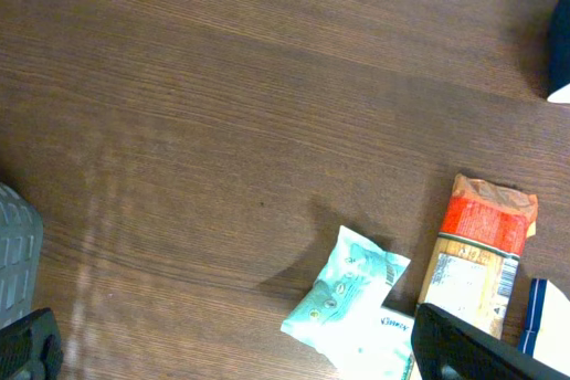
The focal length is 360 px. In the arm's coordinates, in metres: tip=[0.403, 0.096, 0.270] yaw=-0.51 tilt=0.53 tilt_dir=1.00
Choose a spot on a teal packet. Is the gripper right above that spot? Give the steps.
Teal packet: at (331, 320)
Spot straight below the gripper: (227, 251)
Error right in the image ≈ 0.097 m
Error up in the image ≈ -0.061 m
Image right, in the arm's axes = (cos(yaw), sin(yaw)) = (cos(-0.51), sin(-0.51)) = (0.873, -0.488)
Image up, in the arm's axes = (-sin(yaw), cos(yaw)) = (0.488, 0.873)
Move = error right * image right + error up * image up = 0.097 * (0.873, -0.488) + (-0.061) * (0.488, 0.873) = (0.055, -0.101) m
New position = tip + move = (0.403, 0.096) + (0.055, -0.101) = (0.458, -0.005) m
Length of the move = sqrt(0.055^2 + (-0.101)^2) = 0.115 m
Lined up (within 0.02 m)? 0.115 >= 0.02, so no
